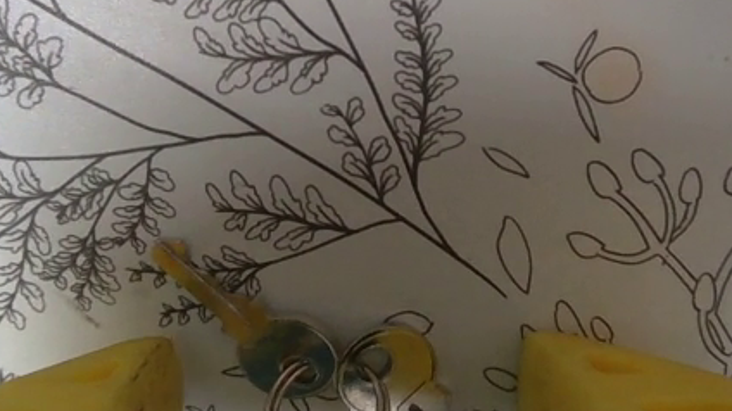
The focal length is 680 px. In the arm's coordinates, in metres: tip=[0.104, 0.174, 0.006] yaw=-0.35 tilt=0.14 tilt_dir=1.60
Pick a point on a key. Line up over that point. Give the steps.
Key: at (270, 341)
Going straight down, the gripper lands at: (350, 365)
Gap right in the image ≈ -0.011 m
Gap up in the image ≈ 0.006 m
Image right, in the arm's axes = (cos(yaw), sin(yaw)) = (cos(-0.35), sin(-0.35)) = (0.939, -0.343)
Image up, in the arm's axes = (-sin(yaw), cos(yaw)) = (0.343, 0.939)
Move = gap right × image right + gap up × image up = -0.011 × (0.939, -0.343) + 0.006 × (0.343, 0.939) = (-0.008, 0.009) m
New position = tip + move = (0.104, 0.174) + (-0.008, 0.009) = (0.096, 0.183) m
Length of the move = √((-0.008)² + 0.009²) = 0.012 m
Lined up before moving (within 0.02 m)? 0.012 < 0.02, so yes
